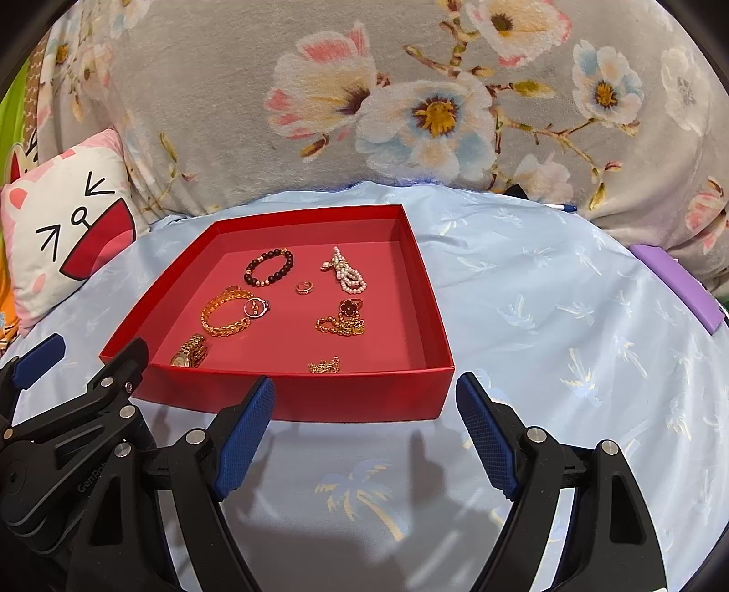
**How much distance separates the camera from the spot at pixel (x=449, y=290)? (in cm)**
approx. 25.7 cm

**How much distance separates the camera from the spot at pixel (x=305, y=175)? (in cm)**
approx. 43.8 cm

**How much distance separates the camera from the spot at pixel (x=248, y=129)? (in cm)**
approx. 36.8 cm

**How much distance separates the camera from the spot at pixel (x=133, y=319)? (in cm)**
approx. 17.7 cm

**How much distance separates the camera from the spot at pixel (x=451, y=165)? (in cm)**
approx. 40.8 cm

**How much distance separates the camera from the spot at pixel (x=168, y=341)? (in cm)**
approx. 21.6 cm

